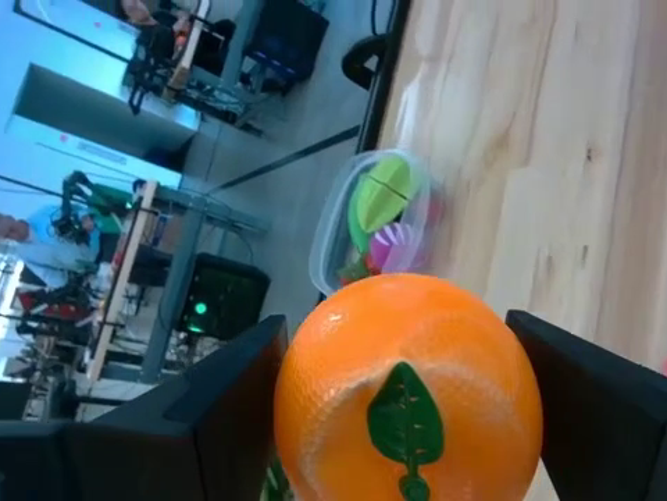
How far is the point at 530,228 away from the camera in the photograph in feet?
1.15

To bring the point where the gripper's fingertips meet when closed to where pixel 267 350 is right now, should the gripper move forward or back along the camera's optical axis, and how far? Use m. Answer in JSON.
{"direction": "back", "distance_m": 0.021}

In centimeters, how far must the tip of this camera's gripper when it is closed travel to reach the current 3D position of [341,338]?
3.2

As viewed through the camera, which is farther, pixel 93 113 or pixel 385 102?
pixel 93 113

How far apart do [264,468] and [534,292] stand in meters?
0.29

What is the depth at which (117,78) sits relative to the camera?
4049 millimetres

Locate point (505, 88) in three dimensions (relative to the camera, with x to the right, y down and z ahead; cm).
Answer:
(16.2, -15.3, 41.8)

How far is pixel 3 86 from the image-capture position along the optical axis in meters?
3.78

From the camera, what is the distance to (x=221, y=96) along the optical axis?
3.58 meters

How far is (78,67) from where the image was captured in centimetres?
395.1

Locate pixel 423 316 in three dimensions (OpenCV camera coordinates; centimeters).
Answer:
(1.6, 1.2, 7.9)

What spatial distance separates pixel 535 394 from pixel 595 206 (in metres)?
0.28

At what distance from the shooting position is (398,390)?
0.235 ft

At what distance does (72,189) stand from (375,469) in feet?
14.15

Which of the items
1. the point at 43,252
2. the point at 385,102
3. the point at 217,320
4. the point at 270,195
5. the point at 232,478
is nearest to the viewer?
the point at 232,478

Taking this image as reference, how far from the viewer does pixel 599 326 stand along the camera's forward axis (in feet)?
0.93

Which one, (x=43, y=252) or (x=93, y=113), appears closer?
(x=43, y=252)

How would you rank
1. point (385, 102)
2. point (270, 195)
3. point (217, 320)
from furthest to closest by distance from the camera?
point (270, 195), point (217, 320), point (385, 102)

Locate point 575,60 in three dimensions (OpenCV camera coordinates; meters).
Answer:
(0.198, -0.155, 0.357)

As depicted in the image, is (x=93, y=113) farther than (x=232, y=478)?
Yes

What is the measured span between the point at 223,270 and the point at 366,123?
253.1 centimetres

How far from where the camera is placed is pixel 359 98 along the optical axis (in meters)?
2.61

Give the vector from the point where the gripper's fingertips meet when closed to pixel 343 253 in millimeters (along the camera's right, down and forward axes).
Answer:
(-2, -16, 436)

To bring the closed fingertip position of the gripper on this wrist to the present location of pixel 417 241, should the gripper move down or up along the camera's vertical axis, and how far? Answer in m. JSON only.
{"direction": "up", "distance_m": 0.028}

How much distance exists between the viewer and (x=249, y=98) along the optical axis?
3.52 meters

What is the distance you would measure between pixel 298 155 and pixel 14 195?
2.39 metres

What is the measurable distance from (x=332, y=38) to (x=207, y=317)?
2.15 meters
